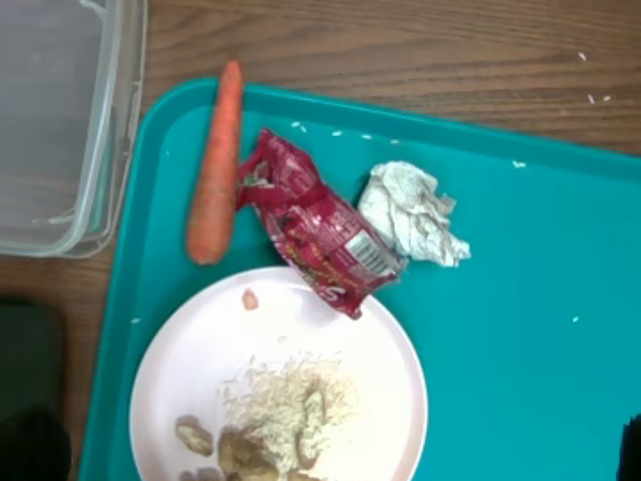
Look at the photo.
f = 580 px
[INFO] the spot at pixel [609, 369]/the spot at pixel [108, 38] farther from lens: spot at pixel [609, 369]
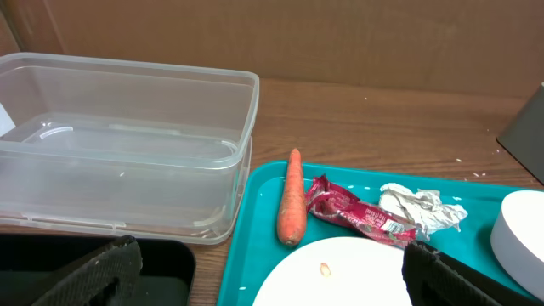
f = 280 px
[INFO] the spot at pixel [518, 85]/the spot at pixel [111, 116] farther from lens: spot at pixel [518, 85]
